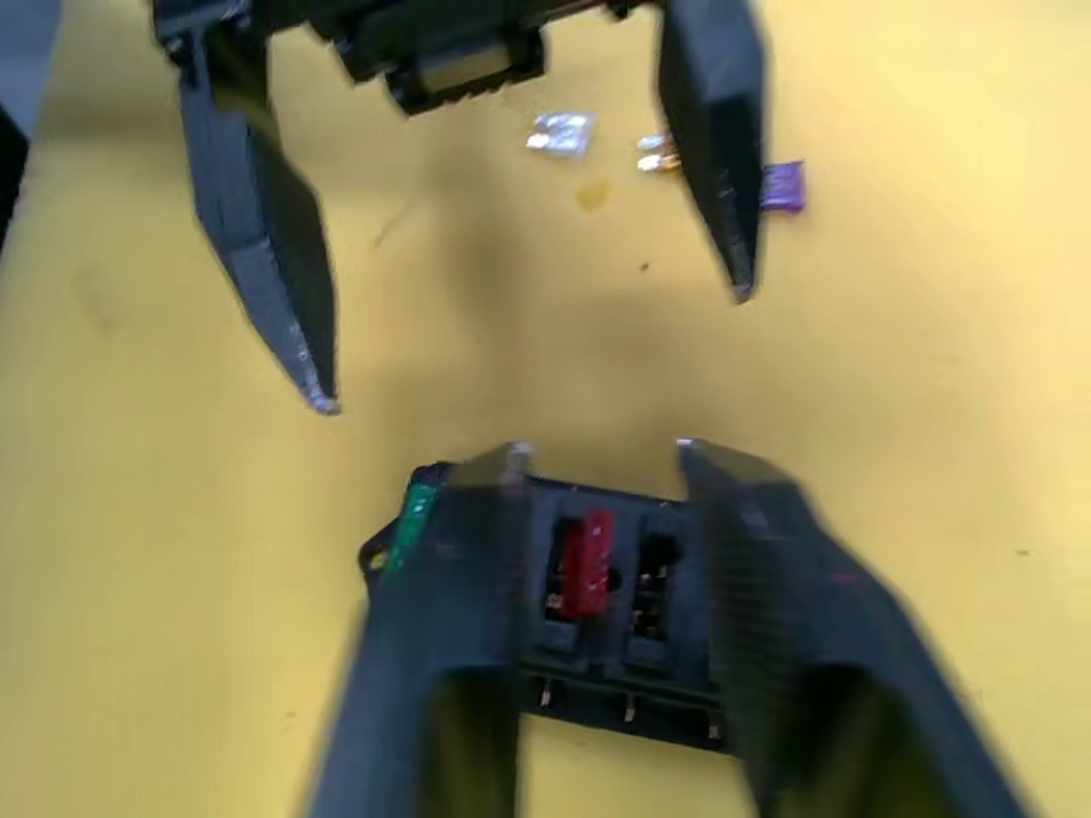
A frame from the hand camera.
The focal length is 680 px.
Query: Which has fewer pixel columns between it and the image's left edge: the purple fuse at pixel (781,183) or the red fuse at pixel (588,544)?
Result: the red fuse
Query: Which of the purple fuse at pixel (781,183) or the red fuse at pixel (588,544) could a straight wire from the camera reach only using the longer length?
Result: the purple fuse
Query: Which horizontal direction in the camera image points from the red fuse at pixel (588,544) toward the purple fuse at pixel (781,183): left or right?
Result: right
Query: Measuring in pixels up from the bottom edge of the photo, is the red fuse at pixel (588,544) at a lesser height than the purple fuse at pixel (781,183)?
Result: yes
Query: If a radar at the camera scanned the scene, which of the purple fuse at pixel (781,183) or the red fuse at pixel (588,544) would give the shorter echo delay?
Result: the red fuse
